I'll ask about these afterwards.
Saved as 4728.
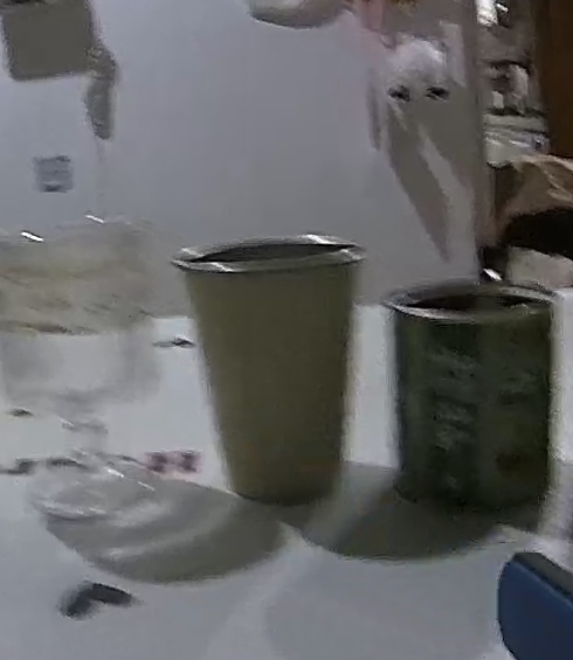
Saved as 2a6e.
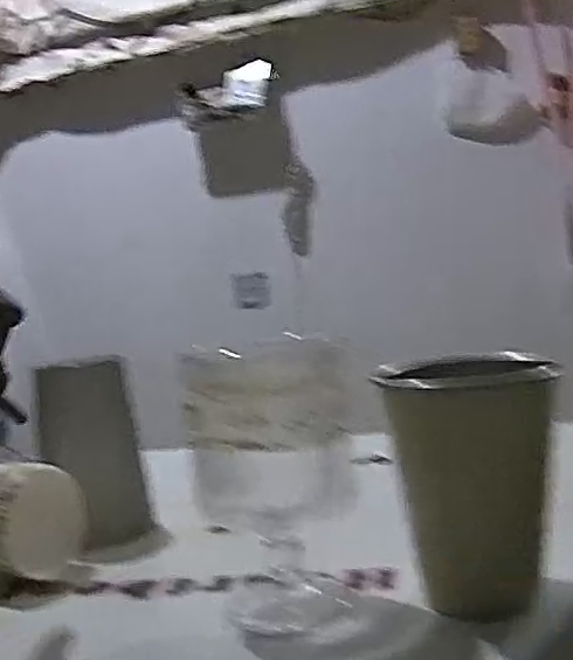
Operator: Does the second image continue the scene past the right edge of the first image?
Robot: no
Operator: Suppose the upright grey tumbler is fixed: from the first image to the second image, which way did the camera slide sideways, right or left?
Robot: left
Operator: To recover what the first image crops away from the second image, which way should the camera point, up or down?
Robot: up
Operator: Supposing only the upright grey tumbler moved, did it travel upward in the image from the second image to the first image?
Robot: yes
